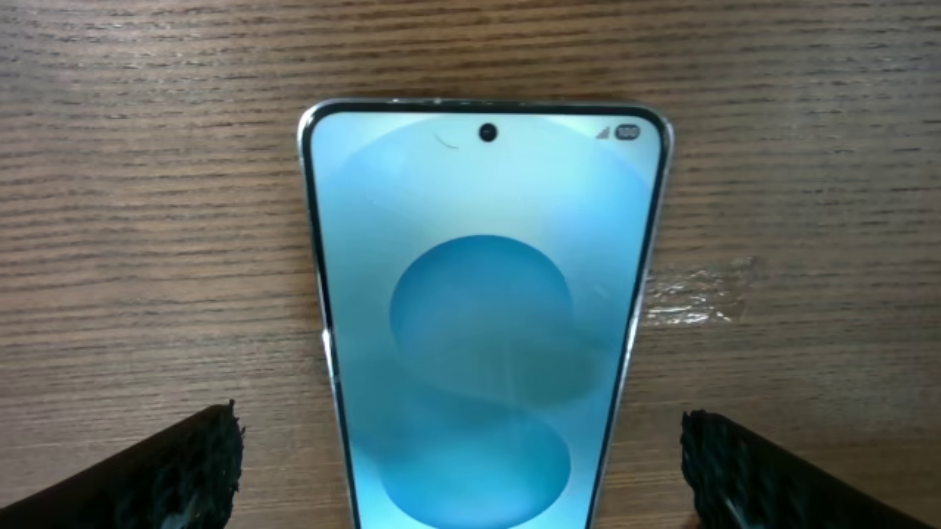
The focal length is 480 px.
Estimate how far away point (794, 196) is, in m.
0.108
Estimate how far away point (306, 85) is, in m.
0.092
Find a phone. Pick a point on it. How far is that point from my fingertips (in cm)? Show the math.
Where the fingertips would meet: at (466, 434), depth ≈ 9.5 cm
Phone: at (485, 199), depth ≈ 9.5 cm
Forward = object depth − fingertip depth = 9.5 − 9.5 = 0.0 cm
Right of the fingertips ≈ 0.4 cm
Down from the fingertips ≈ -4.7 cm
Total distance = √(forward² + right² + down²) = √(0.0² + 0.4² + (-4.7)²) = 4.7 cm
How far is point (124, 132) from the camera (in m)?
0.094
